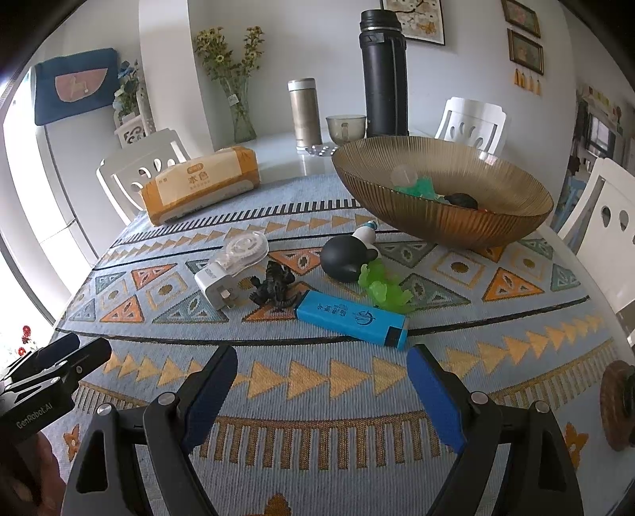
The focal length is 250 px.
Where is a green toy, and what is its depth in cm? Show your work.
Pixel: (384, 291)
Edges: (361, 265), (406, 313)
Span in pixels = √((406 - 361)² + (313 - 265)²) = 66 px
Real span ≈ 4.8 cm
Distance from the camera = focal length · real span / span in pixels = 250 · 4.8 / 66 = 18.2 cm
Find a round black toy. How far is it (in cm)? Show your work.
Pixel: (345, 253)
Edges: (329, 275), (360, 240)
Span in pixels = √((360 - 329)² + (275 - 240)²) = 47 px
Real span ≈ 3.7 cm
Distance from the camera = focal length · real span / span in pixels = 250 · 3.7 / 47 = 19.7 cm
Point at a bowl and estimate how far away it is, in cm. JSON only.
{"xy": [516, 203], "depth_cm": 22.2}
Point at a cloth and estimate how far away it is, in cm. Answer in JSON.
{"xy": [322, 425], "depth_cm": 12.2}
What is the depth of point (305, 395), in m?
0.137
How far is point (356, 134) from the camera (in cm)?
51.3
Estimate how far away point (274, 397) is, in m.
0.137
